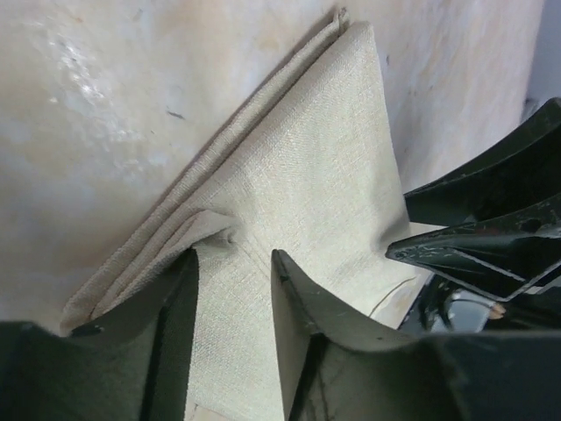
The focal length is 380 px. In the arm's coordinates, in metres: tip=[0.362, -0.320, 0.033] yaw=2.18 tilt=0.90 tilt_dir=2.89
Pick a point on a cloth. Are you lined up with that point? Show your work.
Cloth: at (288, 186)
Where the gripper would land if lowered straight down: (216, 251)
Gap right in the image ≈ 0.042 m
Gap up in the image ≈ 0.020 m
Image right, in the arm's axes = (cos(yaw), sin(yaw)) = (cos(2.18), sin(2.18)) = (-0.572, 0.820)
Image up, in the arm's axes = (-sin(yaw), cos(yaw)) = (-0.820, -0.572)
Move = gap right * image right + gap up * image up = 0.042 * (-0.572, 0.820) + 0.020 * (-0.820, -0.572) = (-0.040, 0.023) m
New position = tip + move = (0.362, -0.320) + (-0.040, 0.023) = (0.322, -0.297) m
Distance to move = sqrt((-0.040)^2 + 0.023^2) = 0.046 m
Lined up (within 0.02 m)? 0.046 >= 0.02, so no
